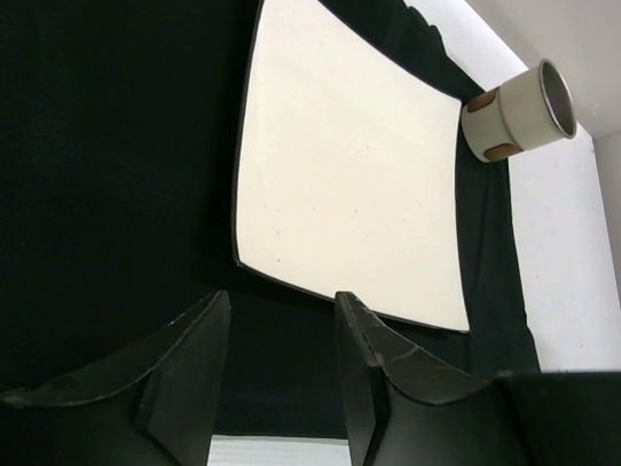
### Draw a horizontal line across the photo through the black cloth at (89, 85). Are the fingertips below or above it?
The fingertips appear below the black cloth at (89, 85) in the photo.

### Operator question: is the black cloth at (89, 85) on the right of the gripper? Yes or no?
no

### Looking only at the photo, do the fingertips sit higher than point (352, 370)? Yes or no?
Yes.

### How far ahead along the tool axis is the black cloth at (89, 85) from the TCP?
4 inches ahead.

